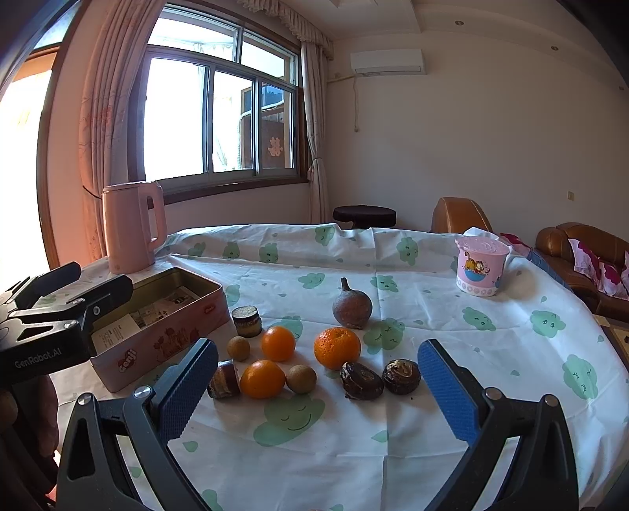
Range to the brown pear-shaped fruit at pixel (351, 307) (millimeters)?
It's roughly 276 mm from the lens.
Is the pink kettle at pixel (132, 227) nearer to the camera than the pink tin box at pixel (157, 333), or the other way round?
The pink tin box, by the look of it.
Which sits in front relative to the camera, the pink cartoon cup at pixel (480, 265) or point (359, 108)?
The pink cartoon cup at pixel (480, 265) is closer.
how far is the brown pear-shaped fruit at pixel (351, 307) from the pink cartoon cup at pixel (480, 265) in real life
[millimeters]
About 237 mm, straight-line.
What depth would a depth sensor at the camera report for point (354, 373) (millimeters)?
Roughly 186 mm.
